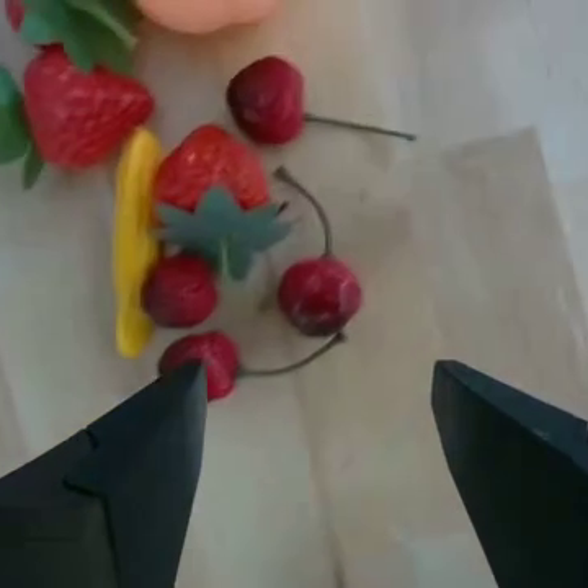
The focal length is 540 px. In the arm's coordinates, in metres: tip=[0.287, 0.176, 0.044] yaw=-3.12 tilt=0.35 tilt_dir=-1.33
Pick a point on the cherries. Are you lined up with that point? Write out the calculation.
Cherries: at (319, 298)
Spot straight below the gripper: (332, 349)
Offset right in the image ≈ -0.005 m
Offset up in the image ≈ 0.016 m
Image right, in the arm's axes = (cos(yaw), sin(yaw)) = (cos(-3.12), sin(-3.12)) = (-1.000, -0.022)
Image up, in the arm's axes = (-sin(yaw), cos(yaw)) = (0.022, -1.000)
Move = offset right * image right + offset up * image up = -0.005 * (-1.000, -0.022) + 0.016 * (0.022, -1.000) = (0.005, -0.016) m
Goal = tip + move = (0.287, 0.176) + (0.005, -0.016) = (0.292, 0.160) m
Length of the move = sqrt(0.005^2 + (-0.016)^2) = 0.017 m
Lined up (within 0.02 m)? 0.017 < 0.02, so yes
